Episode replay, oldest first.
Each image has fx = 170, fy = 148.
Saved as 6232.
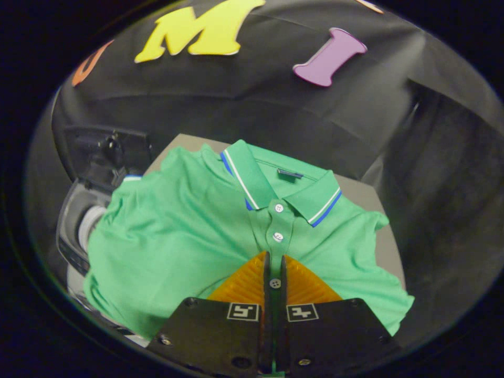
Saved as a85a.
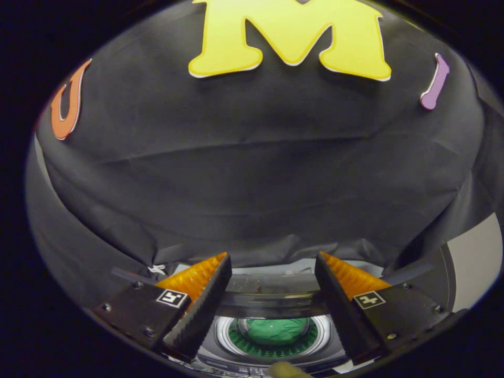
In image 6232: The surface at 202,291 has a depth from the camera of 10 cm.
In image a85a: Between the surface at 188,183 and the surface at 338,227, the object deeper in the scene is the surface at 338,227.
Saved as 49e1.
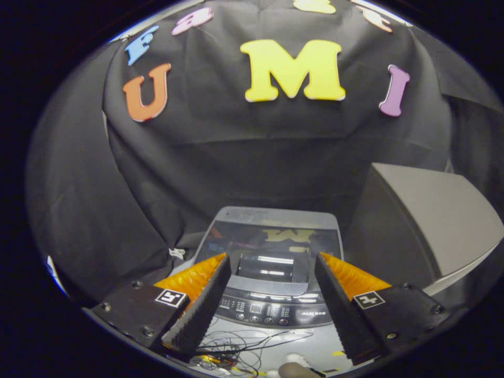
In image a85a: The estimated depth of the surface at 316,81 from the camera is 22 cm.
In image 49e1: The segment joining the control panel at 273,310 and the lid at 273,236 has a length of 22 cm.
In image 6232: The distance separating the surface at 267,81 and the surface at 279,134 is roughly 23 cm.
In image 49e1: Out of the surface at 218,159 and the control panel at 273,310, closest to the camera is the control panel at 273,310.
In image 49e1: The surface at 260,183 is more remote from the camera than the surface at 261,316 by 51 cm.
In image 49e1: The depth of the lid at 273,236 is 42 cm.
